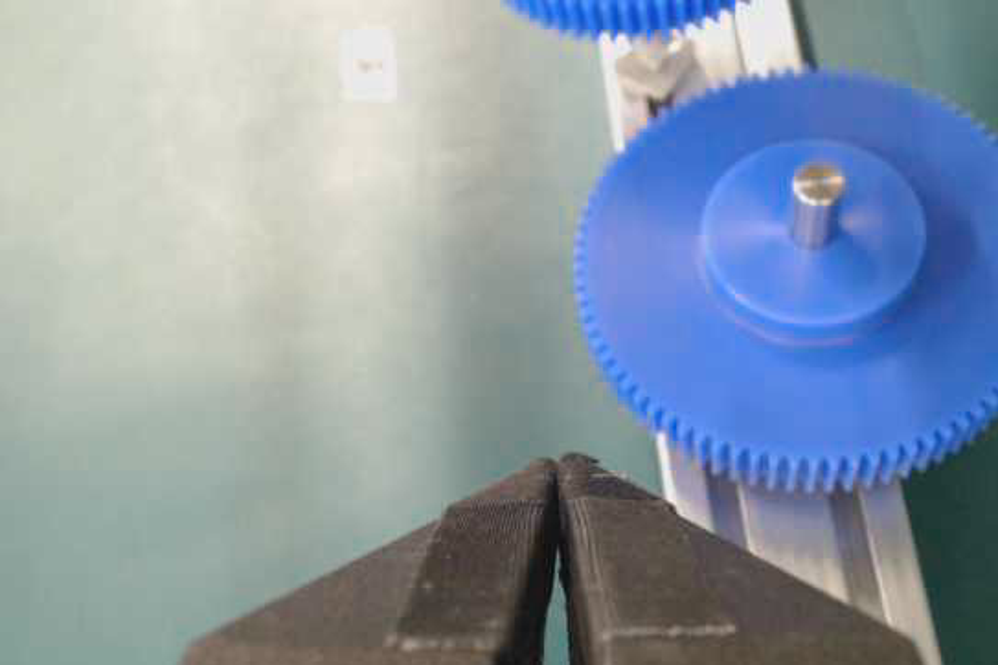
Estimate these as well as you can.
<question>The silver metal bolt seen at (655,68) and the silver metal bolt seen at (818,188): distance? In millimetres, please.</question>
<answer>about 105mm</answer>
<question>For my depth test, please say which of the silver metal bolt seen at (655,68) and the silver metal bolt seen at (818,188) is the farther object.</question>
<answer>the silver metal bolt seen at (655,68)</answer>
